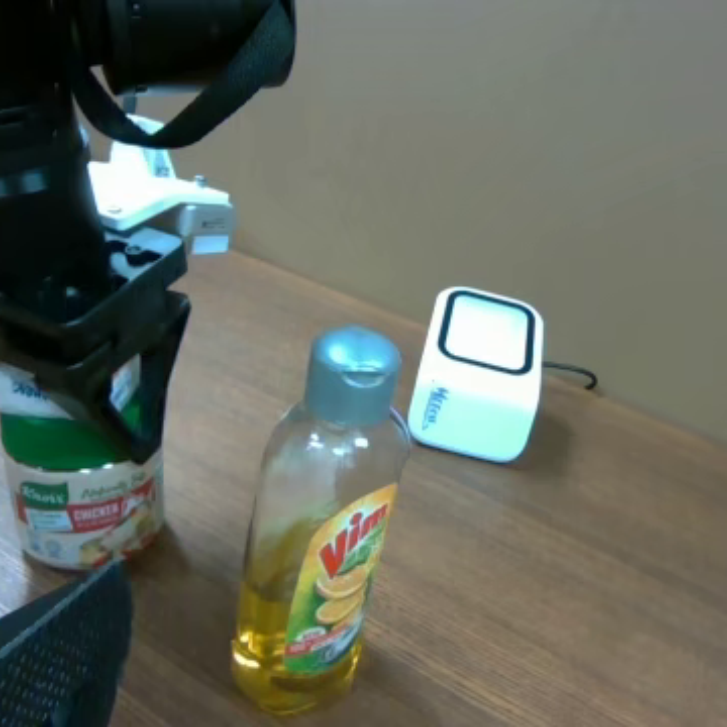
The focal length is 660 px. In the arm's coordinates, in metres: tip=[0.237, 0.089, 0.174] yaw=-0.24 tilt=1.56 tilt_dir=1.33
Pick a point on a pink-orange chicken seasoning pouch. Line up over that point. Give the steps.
Pink-orange chicken seasoning pouch: pixel (7, 384)
Going straight down, the gripper lands: below the picture
Error right in the picture ≈ -0.159 m
Error up in the picture ≈ 0.157 m
Picture right, in the arm's axes = (cos(yaw), sin(yaw)) = (cos(-0.24), sin(-0.24)) = (0.971, -0.238)
Picture up, in the arm's axes = (-sin(yaw), cos(yaw)) = (0.238, 0.971)
Move = error right × picture right + error up × picture up = -0.159 × (0.971, -0.238) + 0.157 × (0.238, 0.971) = (-0.117, 0.190) m
Target = tip + move = (0.237, 0.089) + (-0.117, 0.190) = (0.120, 0.279) m
Distance to move = √((-0.117)² + 0.190²) = 0.223 m
Lined up already (within 0.02 m)? 0.223 ≥ 0.02, so no
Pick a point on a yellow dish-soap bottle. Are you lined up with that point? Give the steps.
Yellow dish-soap bottle: pixel (326, 546)
Going straight down, the gripper lands: below the picture
Error right in the picture ≈ -0.022 m
Error up in the picture ≈ 0.113 m
Picture right, in the arm's axes = (cos(yaw), sin(yaw)) = (cos(-0.24), sin(-0.24)) = (0.971, -0.238)
Picture up, in the arm's axes = (-sin(yaw), cos(yaw)) = (0.238, 0.971)
Move = error right × picture right + error up × picture up = -0.022 × (0.971, -0.238) + 0.113 × (0.238, 0.971) = (0.006, 0.115) m
Target = tip + move = (0.237, 0.089) + (0.006, 0.115) = (0.243, 0.204) m
Distance to move = √(0.006² + 0.115²) = 0.115 m
Lined up (within 0.02 m)? 0.115 ≥ 0.02, so no
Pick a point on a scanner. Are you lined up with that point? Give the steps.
Scanner: pixel (477, 374)
Going straight down, the gripper lands: below the picture
Error right in the picture ≈ 0.052 m
Error up in the picture ≈ 0.348 m
Picture right, in the arm's axes = (cos(yaw), sin(yaw)) = (cos(-0.24), sin(-0.24)) = (0.971, -0.238)
Picture up, in the arm's axes = (-sin(yaw), cos(yaw)) = (0.238, 0.971)
Move = error right × picture right + error up × picture up = 0.052 × (0.971, -0.238) + 0.348 × (0.238, 0.971) = (0.133, 0.326) m
Target = tip + move = (0.237, 0.089) + (0.133, 0.326) = (0.370, 0.415) m
Distance to move = √(0.133² + 0.326²) = 0.352 m
Lined up (within 0.02 m)? 0.352 ≥ 0.02, so no
